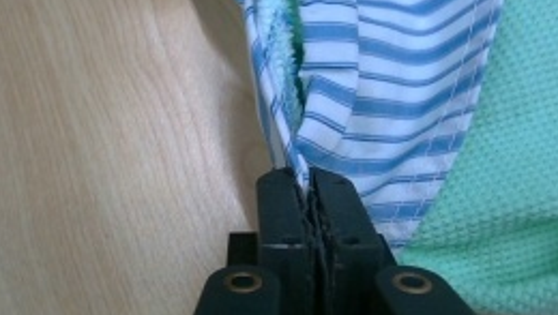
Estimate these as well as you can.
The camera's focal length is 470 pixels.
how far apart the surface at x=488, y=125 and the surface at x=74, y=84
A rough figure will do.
Around 4 inches.

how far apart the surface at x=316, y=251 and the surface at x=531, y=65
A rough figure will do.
Around 4 inches.

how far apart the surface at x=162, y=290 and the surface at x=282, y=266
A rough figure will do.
Around 2 inches.

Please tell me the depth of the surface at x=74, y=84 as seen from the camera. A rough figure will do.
About 5 inches.

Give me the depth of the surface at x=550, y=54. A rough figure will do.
About 6 inches from the camera.

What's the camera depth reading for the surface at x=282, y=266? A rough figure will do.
3 inches or so.

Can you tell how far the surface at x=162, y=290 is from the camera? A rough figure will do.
4 inches or so.

